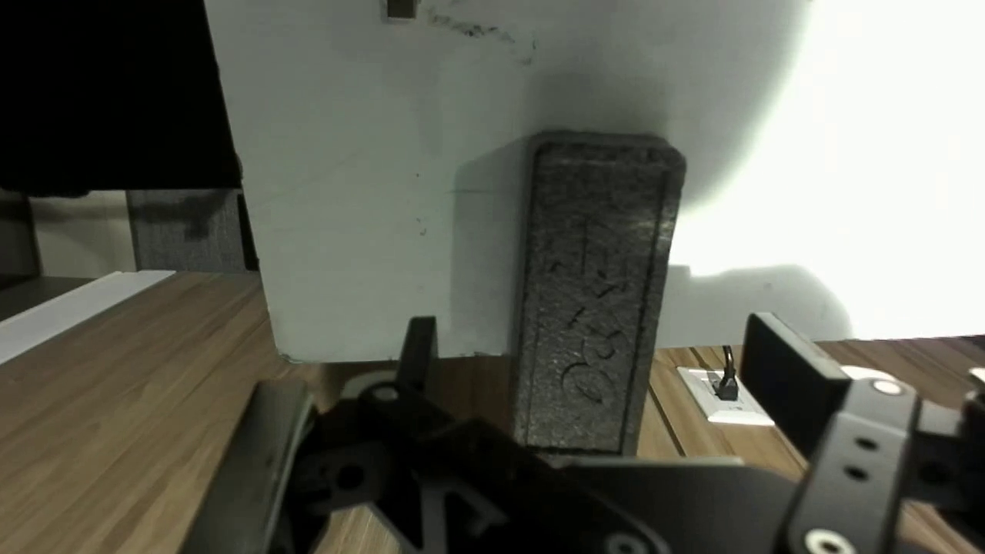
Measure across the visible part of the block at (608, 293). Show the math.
True span ≈ 5.1 cm
Edge pixels: (516, 285), (662, 299)
Span in the image = √((662 − 516)² + (299 − 285)²) = 147 px
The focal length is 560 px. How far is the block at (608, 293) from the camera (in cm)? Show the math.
Depth = focal length × true span / span in the image = 560 × 5.1 / 147 = 19.4 cm
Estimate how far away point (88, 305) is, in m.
1.052
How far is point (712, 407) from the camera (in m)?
0.728
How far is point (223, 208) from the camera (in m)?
1.198
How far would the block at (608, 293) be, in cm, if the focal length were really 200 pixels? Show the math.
Depth = focal length × true span / span in the image = 200 × 5.1 / 147 = 6.9 cm
